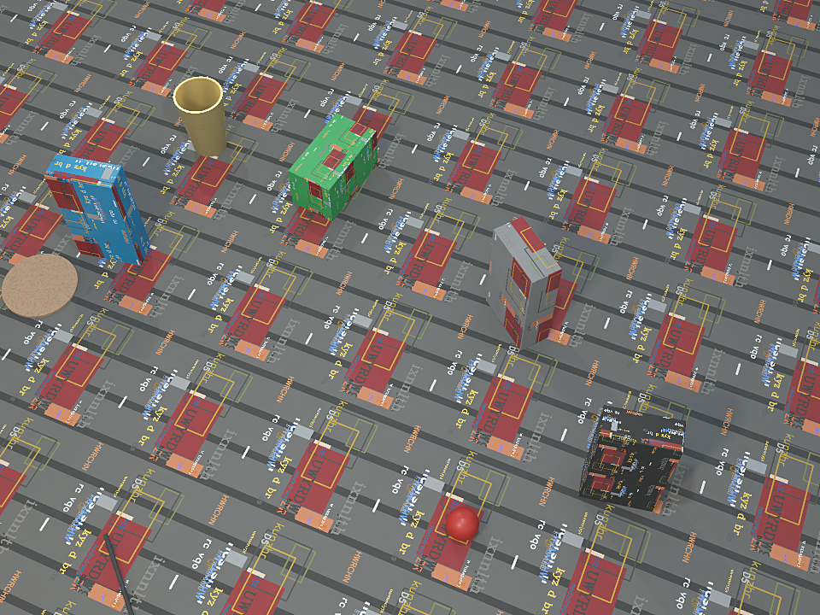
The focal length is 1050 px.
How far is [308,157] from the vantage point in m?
1.47

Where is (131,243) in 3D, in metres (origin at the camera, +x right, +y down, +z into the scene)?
(-0.376, -0.087, 1.417)

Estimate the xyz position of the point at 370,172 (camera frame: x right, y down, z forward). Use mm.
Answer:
(-58, -198, 1546)

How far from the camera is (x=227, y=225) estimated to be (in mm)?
1498

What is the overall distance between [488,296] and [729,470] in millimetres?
378

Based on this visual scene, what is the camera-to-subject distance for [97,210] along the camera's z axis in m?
1.37

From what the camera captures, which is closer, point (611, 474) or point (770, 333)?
point (611, 474)

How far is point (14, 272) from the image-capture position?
1452 millimetres

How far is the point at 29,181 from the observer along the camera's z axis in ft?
5.06

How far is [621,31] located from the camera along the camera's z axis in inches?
67.00

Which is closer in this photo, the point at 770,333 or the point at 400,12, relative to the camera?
the point at 770,333

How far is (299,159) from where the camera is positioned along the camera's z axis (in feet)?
4.82

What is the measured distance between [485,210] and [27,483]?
0.71 m

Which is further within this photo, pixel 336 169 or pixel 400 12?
pixel 400 12

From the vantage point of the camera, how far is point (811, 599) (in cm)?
121.2

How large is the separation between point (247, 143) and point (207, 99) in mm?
88

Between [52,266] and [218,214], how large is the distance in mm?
238
